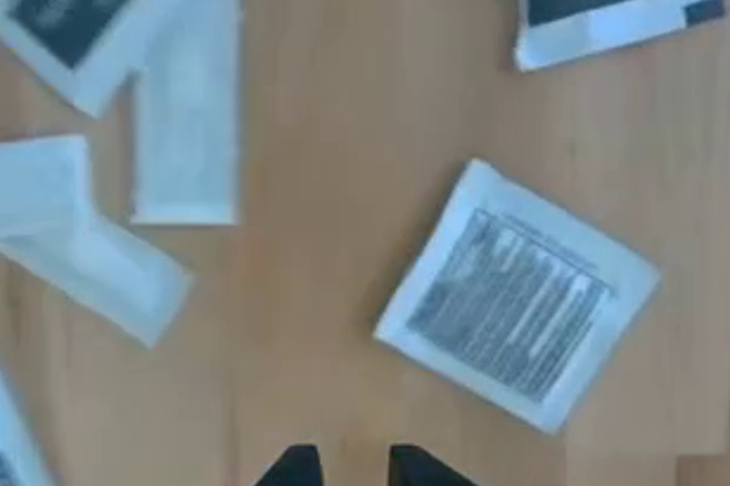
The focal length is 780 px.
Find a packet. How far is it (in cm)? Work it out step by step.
Pixel: (520, 299)
Edges: (427, 248), (608, 356)
Size in the image = √((608 − 427)² + (356 − 248)²) = 211 px
Real size ≈ 5.5 cm
Distance from the camera = focal length × real size / size in the image = 780 × 5.5 / 211 = 20.3 cm
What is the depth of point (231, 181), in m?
0.188
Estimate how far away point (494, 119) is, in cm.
18.5
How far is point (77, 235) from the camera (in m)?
0.191
